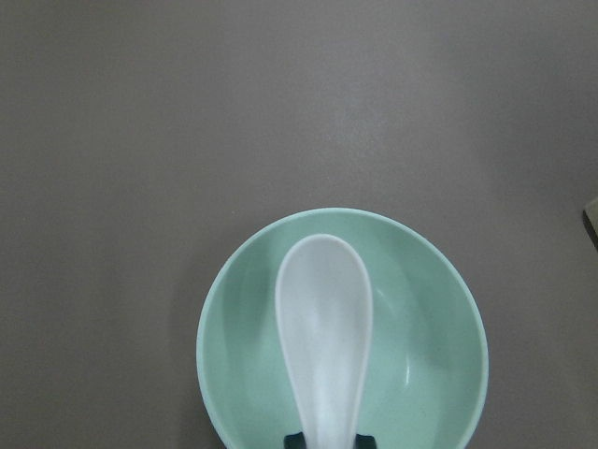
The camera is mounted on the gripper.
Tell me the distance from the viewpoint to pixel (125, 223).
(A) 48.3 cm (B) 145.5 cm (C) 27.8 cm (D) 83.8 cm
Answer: C
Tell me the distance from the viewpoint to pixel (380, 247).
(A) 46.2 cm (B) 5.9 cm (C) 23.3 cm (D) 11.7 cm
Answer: C
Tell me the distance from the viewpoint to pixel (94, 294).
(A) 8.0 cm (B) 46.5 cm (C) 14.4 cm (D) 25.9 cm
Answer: D
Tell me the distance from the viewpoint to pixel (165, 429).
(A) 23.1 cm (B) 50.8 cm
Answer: A
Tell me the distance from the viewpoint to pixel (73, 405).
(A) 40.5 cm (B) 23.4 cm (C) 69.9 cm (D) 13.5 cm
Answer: B
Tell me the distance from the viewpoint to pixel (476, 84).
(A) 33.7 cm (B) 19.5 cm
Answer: A
